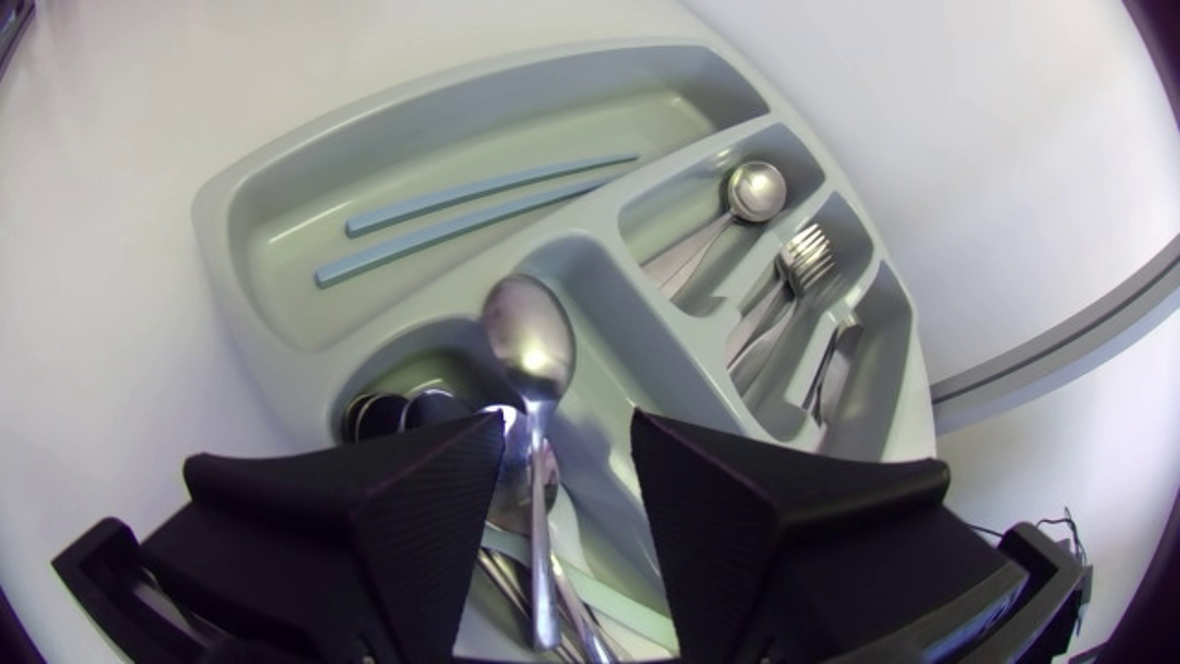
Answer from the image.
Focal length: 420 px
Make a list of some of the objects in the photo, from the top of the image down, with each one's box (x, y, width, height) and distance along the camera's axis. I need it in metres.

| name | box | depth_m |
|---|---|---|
| gray cutlery tray | [194, 41, 722, 564] | 0.310 |
| blue chopstick | [345, 153, 293, 85] | 0.151 |
| blue chopstick | [313, 177, 301, 111] | 0.138 |
| silver fork | [725, 223, 110, 170] | 0.272 |

